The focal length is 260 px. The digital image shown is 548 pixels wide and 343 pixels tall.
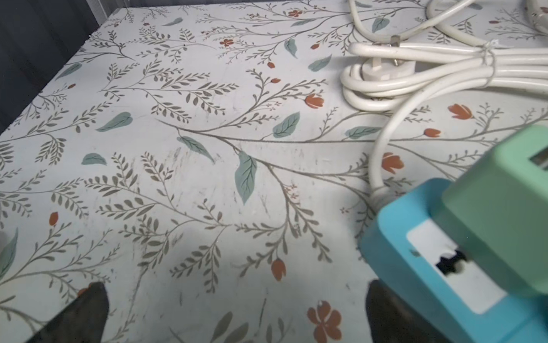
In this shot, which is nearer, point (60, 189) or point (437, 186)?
point (437, 186)

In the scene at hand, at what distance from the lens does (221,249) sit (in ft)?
0.512

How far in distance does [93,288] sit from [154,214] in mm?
87

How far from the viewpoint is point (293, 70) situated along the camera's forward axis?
0.807 feet

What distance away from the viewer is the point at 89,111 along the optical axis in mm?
220

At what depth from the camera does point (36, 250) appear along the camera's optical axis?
15.2 cm

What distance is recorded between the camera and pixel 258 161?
190 millimetres

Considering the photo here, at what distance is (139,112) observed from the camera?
218 millimetres

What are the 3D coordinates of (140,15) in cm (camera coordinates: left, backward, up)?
(18.5, -32.0, 20.1)

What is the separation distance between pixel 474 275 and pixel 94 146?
0.249 m

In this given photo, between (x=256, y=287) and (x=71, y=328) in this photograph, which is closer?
(x=71, y=328)

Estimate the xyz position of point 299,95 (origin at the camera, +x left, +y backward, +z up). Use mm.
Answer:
(-20, -227, 62)

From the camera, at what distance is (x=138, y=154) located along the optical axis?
0.193 metres

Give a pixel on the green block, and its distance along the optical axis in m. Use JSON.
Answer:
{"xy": [526, 205], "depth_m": 0.095}

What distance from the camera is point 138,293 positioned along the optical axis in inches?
5.58

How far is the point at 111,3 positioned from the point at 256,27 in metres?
0.257

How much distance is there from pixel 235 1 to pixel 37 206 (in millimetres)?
354
